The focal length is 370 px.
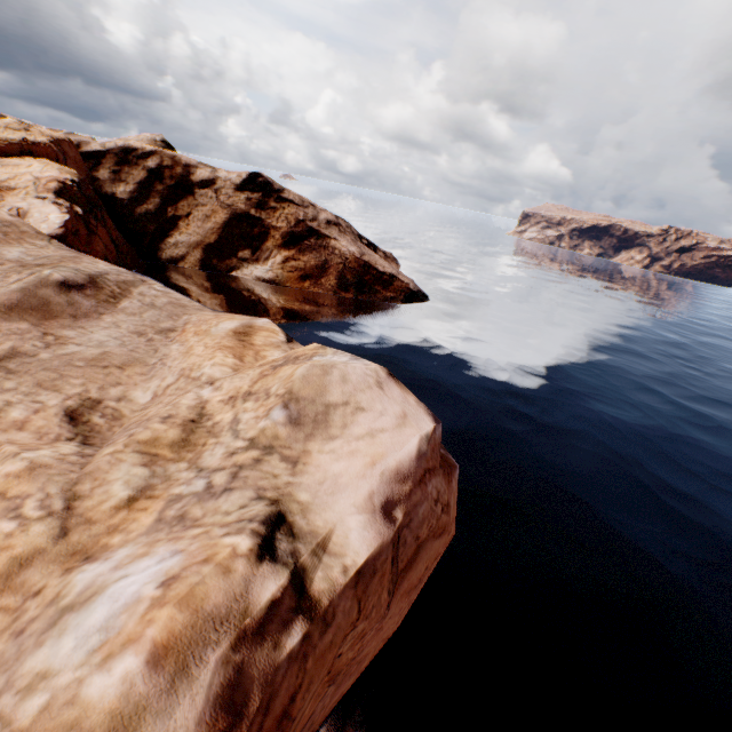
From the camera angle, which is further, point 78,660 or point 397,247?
point 397,247

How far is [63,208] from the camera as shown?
76.0 ft

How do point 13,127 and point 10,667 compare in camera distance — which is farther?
point 13,127

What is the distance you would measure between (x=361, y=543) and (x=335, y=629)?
3.09ft

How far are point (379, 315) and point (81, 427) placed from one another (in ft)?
96.0

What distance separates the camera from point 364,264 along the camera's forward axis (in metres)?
37.7

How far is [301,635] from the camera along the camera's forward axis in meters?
3.46

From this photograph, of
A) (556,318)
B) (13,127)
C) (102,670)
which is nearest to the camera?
(102,670)

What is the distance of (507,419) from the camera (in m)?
21.8

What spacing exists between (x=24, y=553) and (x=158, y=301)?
699cm

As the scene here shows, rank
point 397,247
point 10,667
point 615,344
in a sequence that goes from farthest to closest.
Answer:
point 397,247, point 615,344, point 10,667

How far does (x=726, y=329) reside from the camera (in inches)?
2324

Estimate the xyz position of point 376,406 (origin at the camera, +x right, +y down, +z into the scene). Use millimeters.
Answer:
(181, 676, 6094)

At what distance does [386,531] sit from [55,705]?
11.0 ft

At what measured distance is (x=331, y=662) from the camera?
412 centimetres

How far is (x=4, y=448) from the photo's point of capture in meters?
5.45

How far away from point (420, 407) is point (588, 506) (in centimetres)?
1440

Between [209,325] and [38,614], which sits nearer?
[38,614]

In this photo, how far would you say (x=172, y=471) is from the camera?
5.29m

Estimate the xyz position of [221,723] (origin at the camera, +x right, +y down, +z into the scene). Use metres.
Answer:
(-1.07, 2.65, 2.72)

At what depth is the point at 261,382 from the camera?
6980mm

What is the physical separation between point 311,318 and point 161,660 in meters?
28.4

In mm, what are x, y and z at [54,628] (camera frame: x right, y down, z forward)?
(-2761, 2325, 3242)
